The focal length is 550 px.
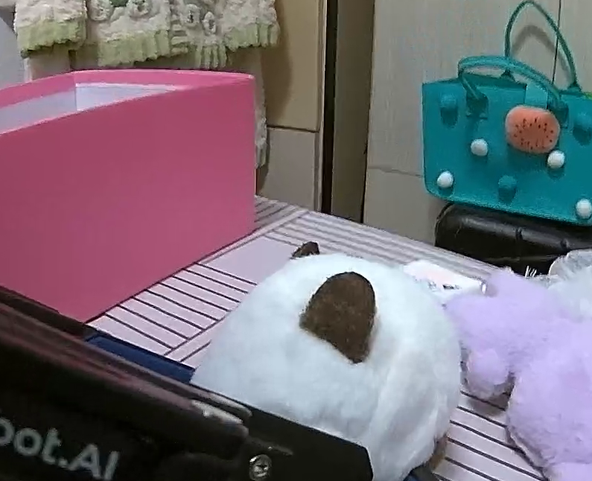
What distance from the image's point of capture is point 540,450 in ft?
0.585

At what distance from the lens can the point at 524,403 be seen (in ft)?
0.611

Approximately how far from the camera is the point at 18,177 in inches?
8.80

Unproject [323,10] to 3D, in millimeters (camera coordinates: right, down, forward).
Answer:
(58, -524, 1180)

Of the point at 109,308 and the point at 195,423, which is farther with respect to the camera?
the point at 109,308

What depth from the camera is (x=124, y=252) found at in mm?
291

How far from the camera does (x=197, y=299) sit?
30.1 cm

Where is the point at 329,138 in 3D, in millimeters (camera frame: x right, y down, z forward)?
(55, -171, 920)

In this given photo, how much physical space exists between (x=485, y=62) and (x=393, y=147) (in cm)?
43.3

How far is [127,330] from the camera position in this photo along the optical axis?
271 millimetres

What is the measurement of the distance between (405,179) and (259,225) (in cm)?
74.5

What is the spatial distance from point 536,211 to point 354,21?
1.862ft

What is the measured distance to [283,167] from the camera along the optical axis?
4.526ft

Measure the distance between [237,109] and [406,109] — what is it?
77.4 cm

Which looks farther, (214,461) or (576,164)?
(576,164)

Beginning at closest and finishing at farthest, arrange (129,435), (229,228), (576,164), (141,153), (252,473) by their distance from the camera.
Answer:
(129,435) → (252,473) → (141,153) → (229,228) → (576,164)

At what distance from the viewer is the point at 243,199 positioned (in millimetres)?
372

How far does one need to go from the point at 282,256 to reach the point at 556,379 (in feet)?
0.674

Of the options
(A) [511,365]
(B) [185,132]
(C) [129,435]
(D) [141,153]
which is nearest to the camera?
(C) [129,435]

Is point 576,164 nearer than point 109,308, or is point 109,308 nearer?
point 109,308

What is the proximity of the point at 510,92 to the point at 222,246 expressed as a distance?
1.945 feet

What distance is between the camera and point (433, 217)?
1.097 metres

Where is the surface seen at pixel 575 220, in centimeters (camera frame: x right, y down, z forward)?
(42.8, -4.7, 78.3)
